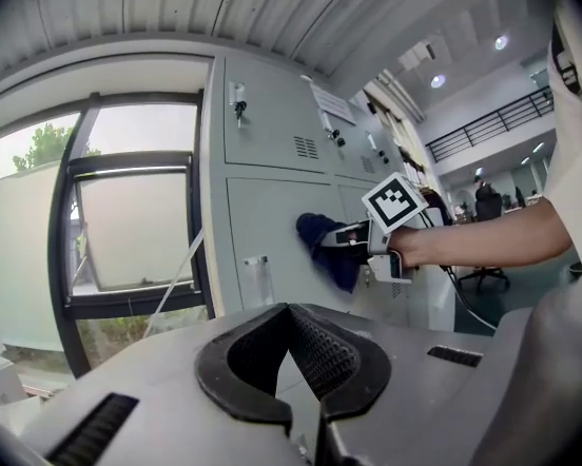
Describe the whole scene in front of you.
You are facing a row of pale grey lockers beside a dark-framed window, with an open office area to the right. A person's arm reaches in from the right, with a device carrying a black-and-white square marker at the hand, and a dark blue cloth is held against a locker door. Your own black gripper jaws are at the bottom of the view.
From this vantage point, how far off is the spot at [193, 271], in inches? No need to be exact. Reply in plain English.
It's about 30 inches away.
The cloth seen at [338, 266]: more than 30 inches from the lens or not?
no
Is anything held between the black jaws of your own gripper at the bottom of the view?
No, nothing.
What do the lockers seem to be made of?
They seem to be made of painted metal.
Is the spot at [168, 191] more distant from the camera than 10 inches?
yes
Distance of the cloth seen at [338, 266] relative to the spot at [365, 119], in inches? No need to be exact. Reply in plain English.
~30 inches
